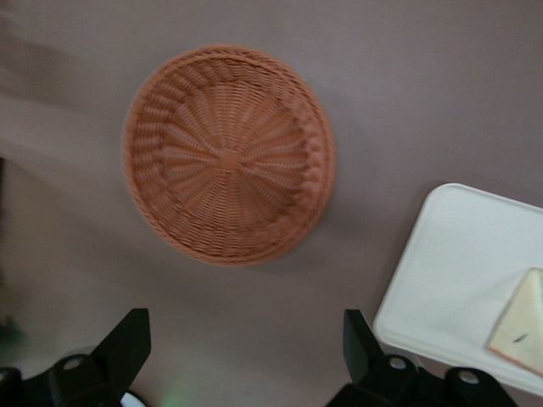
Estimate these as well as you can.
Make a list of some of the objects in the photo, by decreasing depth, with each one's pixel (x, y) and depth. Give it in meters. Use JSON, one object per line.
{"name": "cheese wedge", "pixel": [517, 337], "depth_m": 0.478}
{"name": "brown wicker basket", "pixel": [229, 153], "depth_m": 0.474}
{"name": "white plastic tray", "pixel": [467, 250], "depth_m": 0.465}

